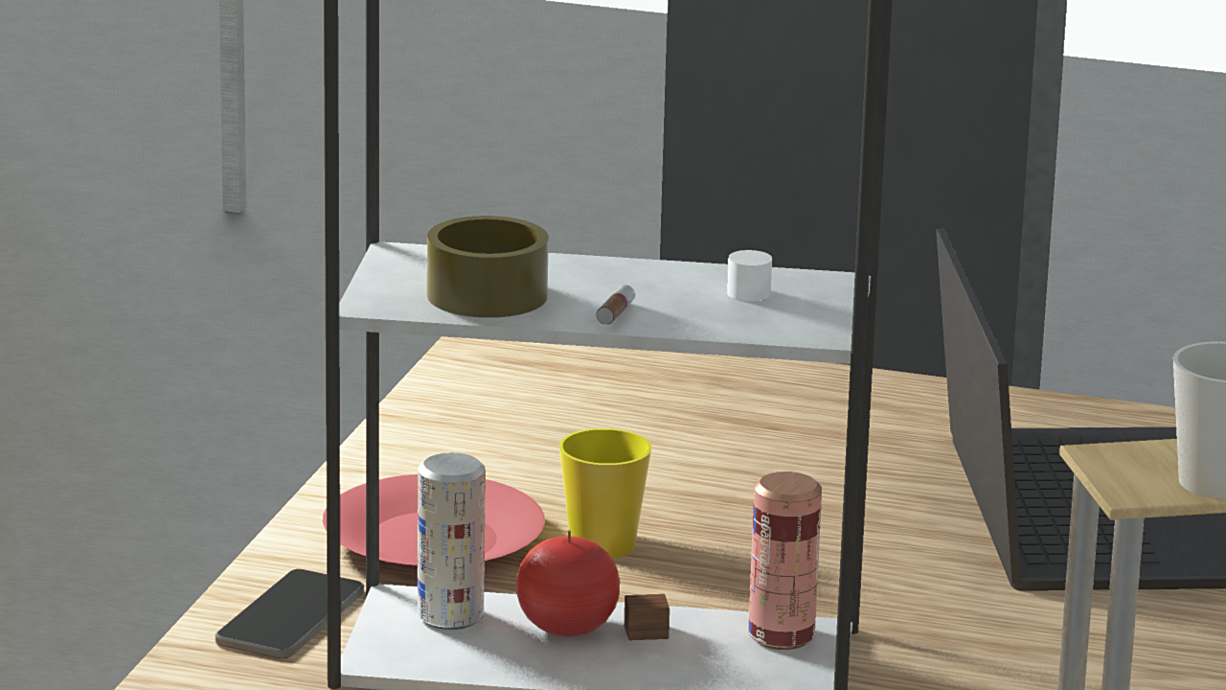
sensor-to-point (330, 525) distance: 2.8 m.
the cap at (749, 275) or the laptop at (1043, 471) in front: The cap.
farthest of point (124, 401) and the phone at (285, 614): Point (124, 401).
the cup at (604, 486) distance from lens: 3.1 m.
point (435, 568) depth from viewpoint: 2.9 m.
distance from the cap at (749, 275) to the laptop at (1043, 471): 0.6 m.
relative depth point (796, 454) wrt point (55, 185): -3.1 m.
